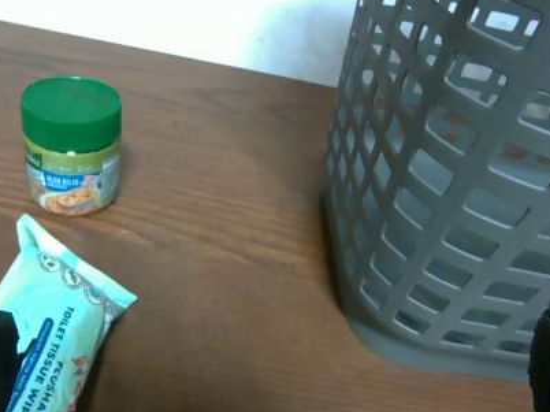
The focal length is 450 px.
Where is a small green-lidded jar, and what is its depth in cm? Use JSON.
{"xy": [71, 104], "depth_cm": 29.7}
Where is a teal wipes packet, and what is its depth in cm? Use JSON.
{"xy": [64, 301], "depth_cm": 22.4}
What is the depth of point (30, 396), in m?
0.19
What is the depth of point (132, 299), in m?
0.28
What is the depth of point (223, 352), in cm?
27.0
